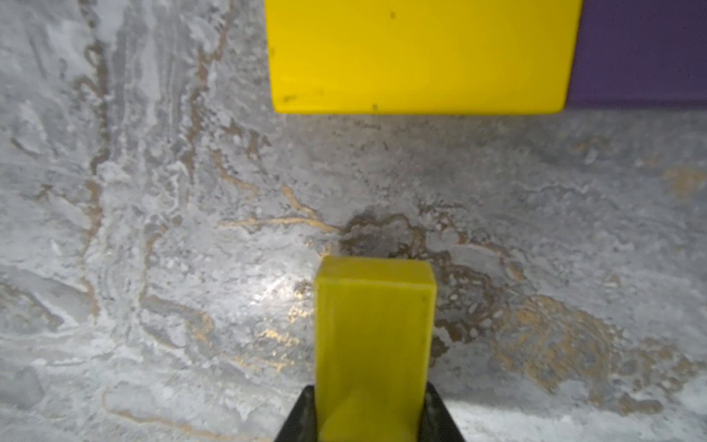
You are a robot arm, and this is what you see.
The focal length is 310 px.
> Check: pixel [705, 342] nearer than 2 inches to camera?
no
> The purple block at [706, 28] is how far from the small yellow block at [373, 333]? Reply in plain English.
It comes to 3.4 inches.
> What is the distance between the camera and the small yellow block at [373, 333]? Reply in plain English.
The depth is 3.0 inches.
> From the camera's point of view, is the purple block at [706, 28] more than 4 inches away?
no
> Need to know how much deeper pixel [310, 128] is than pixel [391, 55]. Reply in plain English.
Just about 0.9 inches.
